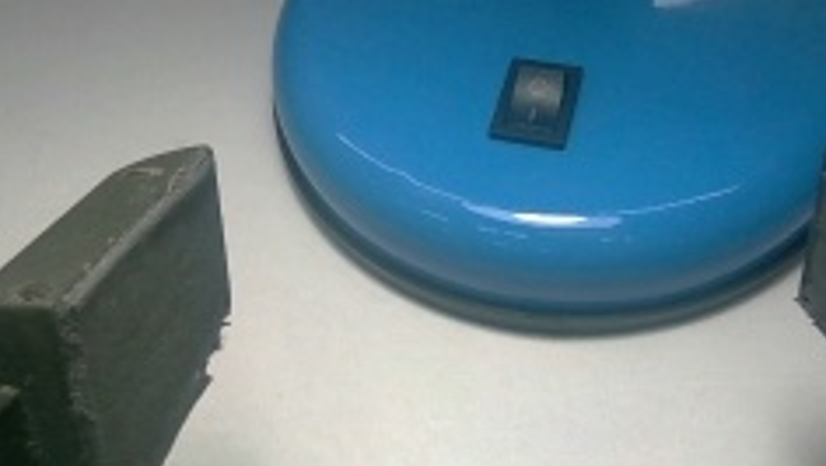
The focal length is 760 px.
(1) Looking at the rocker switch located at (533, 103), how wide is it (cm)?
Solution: 1.5
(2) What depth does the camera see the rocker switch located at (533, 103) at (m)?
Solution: 0.154
